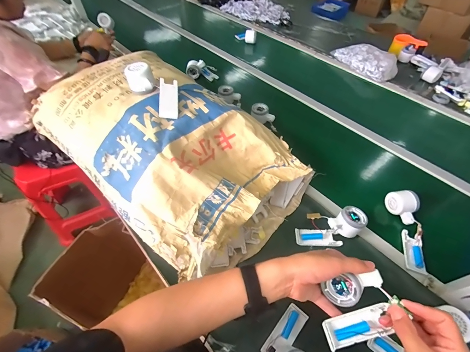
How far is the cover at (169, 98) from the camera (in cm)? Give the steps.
Edge pixels: (163, 78), (163, 118)
True size: about 8.7 cm
Size in pixels = 118 - 78 = 40 px
Focal length: about 240 px
Depth = focal length * true size / size in pixels = 240 * 8.7 / 40 = 52.2 cm
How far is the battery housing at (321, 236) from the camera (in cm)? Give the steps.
Edge pixels: (295, 240), (342, 241)
True size: about 11.1 cm
Size in pixels = sqrt((342 - 295)^2 + (241 - 240)^2) = 47 px
Depth = focal length * true size / size in pixels = 240 * 11.1 / 47 = 56.7 cm
